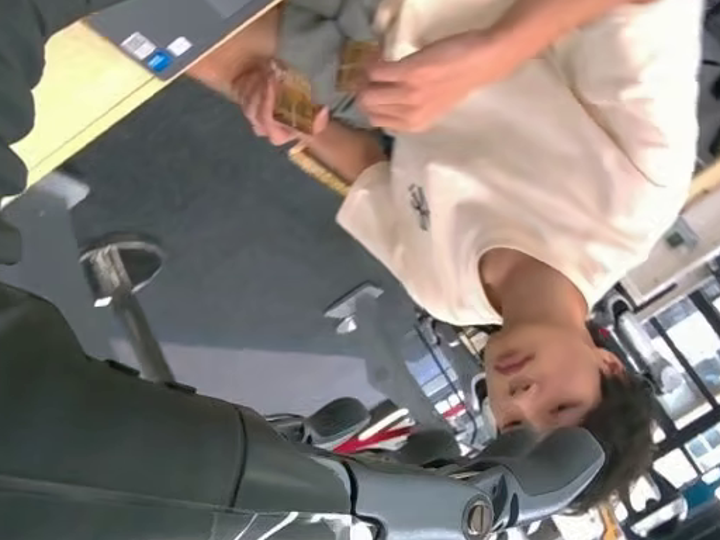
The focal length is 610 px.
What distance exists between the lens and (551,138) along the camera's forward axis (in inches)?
29.92

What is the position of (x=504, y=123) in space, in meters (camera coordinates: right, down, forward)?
(0.192, -0.195, 0.792)

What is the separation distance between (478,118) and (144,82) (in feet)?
1.384

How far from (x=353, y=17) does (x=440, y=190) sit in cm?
26.5

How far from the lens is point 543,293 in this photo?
2.386 ft

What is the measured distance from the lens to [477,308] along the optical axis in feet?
2.816

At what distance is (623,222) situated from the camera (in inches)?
28.77

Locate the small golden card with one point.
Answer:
(293, 97)

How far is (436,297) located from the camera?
920mm

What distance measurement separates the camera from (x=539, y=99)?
0.763 meters

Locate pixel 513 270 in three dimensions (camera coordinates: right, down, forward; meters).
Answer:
(0.204, 0.001, 0.782)

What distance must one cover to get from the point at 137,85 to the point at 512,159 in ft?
1.491

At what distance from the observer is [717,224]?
8.778ft

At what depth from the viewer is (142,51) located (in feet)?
1.785
